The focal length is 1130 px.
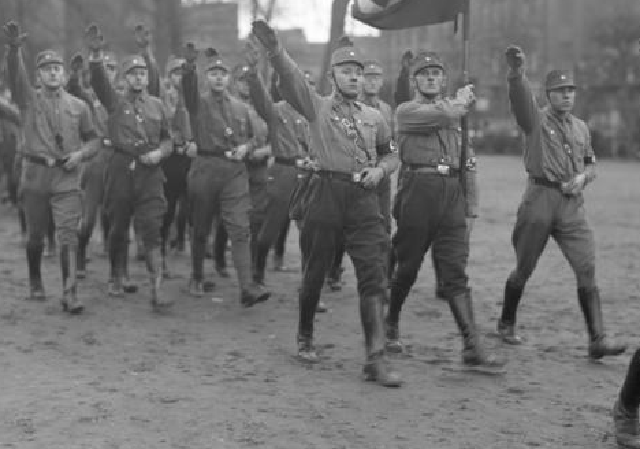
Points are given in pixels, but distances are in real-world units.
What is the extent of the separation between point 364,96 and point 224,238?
14.5 ft

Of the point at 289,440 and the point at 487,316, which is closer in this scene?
the point at 289,440

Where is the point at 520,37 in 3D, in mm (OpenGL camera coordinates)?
(10270, 9566, -57782)

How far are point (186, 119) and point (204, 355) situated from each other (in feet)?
13.1

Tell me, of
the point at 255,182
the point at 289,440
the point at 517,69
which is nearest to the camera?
the point at 289,440

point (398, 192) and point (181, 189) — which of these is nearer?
point (398, 192)

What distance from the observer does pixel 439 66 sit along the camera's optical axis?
749cm

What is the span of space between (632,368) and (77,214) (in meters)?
5.32

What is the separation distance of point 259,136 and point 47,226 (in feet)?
7.12

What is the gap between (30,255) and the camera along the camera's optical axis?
32.2 ft

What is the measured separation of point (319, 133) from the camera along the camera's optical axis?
731 centimetres

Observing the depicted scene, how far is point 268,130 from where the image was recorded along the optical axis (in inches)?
417

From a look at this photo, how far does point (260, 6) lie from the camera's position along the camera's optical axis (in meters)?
33.6

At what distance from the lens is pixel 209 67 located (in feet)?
34.0

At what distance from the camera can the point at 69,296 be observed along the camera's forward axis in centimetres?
933

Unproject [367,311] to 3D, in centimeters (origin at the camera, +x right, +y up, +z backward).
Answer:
(30, -54, -714)

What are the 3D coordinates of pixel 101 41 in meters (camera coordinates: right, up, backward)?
(-1.75, 1.47, -9.06)

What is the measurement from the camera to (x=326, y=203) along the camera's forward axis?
7309 millimetres

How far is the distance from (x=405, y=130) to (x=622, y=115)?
49.1 metres

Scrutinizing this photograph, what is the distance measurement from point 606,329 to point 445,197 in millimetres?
2441

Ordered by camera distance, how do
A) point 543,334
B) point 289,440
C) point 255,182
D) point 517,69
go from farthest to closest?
1. point 255,182
2. point 543,334
3. point 517,69
4. point 289,440

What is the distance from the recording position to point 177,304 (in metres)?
9.95

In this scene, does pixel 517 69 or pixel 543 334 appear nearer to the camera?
pixel 517 69
